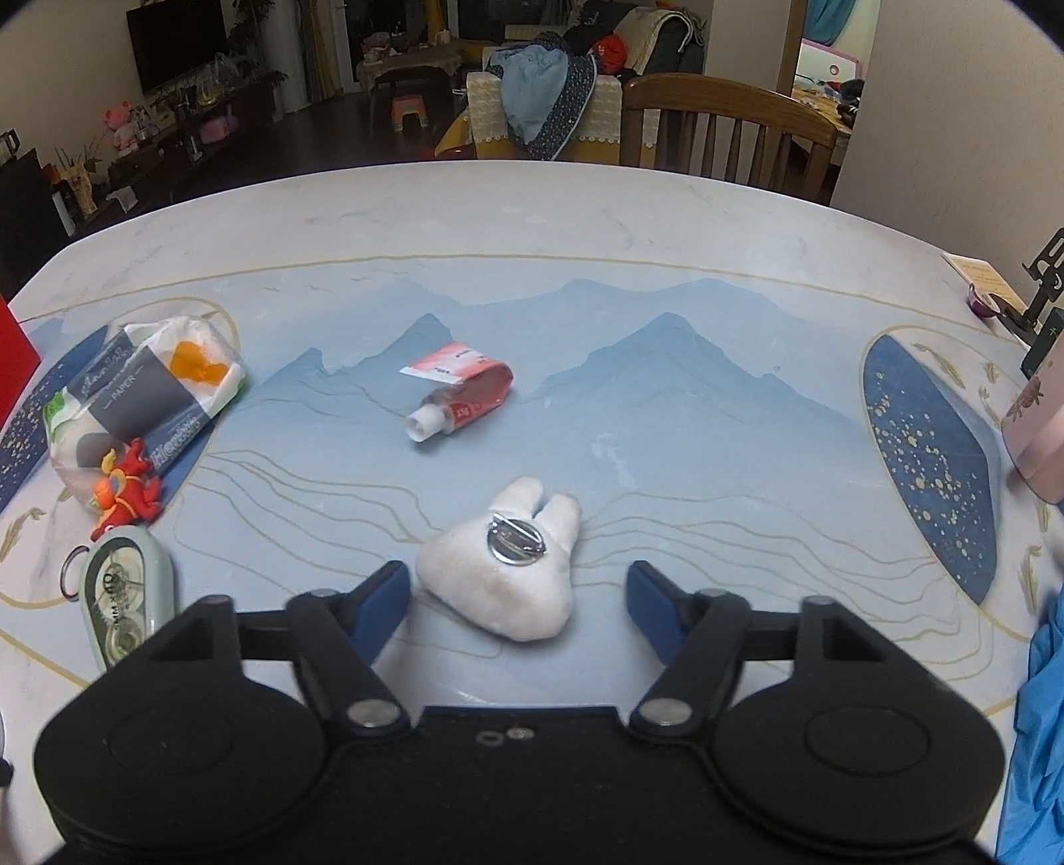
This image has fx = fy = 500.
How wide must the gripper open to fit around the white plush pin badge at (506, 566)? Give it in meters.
Approx. 0.044 m

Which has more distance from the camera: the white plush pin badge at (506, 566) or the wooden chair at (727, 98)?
The wooden chair

